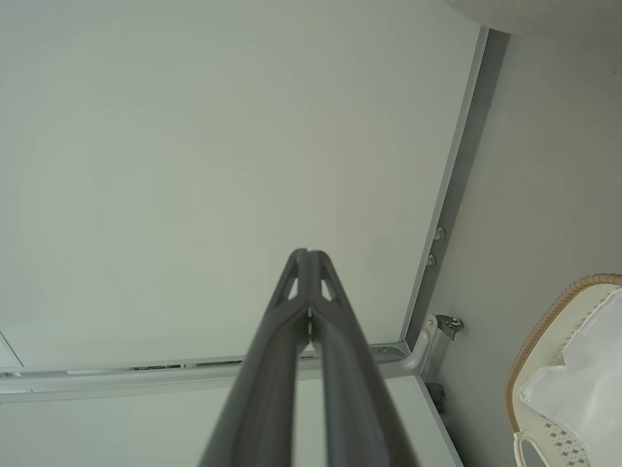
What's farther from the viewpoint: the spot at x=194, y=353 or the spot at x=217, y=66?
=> The spot at x=194, y=353.
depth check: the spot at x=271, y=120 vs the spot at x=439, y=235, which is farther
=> The spot at x=439, y=235.
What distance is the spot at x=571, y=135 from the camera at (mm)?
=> 514 mm.
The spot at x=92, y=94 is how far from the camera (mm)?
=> 566 mm.
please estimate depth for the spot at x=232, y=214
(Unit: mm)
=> 728 mm.
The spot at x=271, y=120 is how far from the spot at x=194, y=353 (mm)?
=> 716 mm.
